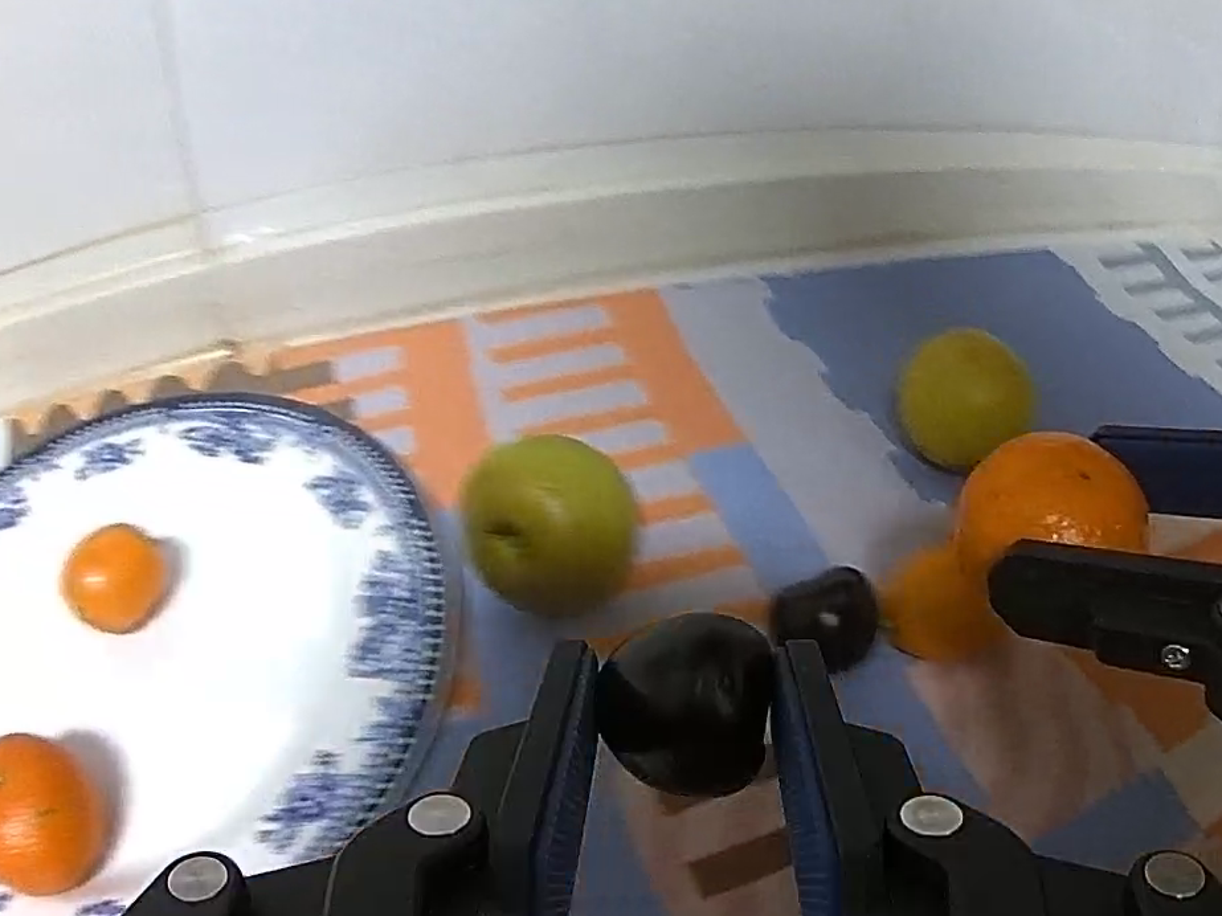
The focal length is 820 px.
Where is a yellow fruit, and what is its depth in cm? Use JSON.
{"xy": [960, 385], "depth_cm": 25.8}
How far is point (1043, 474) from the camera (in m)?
0.150
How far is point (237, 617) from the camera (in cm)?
21.0
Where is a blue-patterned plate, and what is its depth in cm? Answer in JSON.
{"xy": [269, 714], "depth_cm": 18.8}
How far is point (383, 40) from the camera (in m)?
0.280
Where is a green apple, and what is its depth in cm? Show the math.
Location: (548, 504)
Edge pixels: (537, 437), (567, 614)
Apparent span = √((567 − 537)² + (614 − 437)²) = 180 px
Actual span ≈ 4.7 cm
Depth = focal length × actual span / apparent span = 820 × 4.7 / 180 = 21.4 cm
